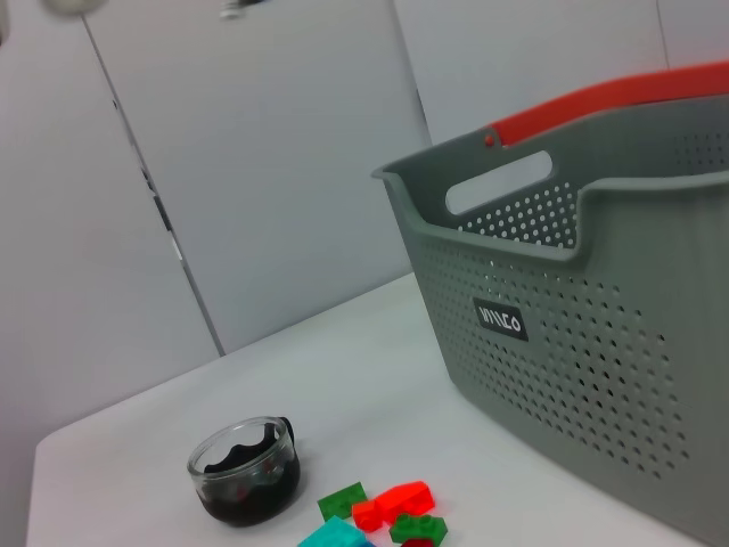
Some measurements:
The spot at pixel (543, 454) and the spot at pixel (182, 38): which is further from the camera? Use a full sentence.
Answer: Of the spot at pixel (543, 454) and the spot at pixel (182, 38), the one with the larger depth is the spot at pixel (182, 38).
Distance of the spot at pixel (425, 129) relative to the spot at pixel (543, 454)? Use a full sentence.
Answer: From the spot at pixel (543, 454) to the spot at pixel (425, 129) it is 0.590 m.
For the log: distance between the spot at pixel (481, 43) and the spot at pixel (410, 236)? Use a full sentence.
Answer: The vector from the spot at pixel (481, 43) to the spot at pixel (410, 236) has a length of 0.366 m.
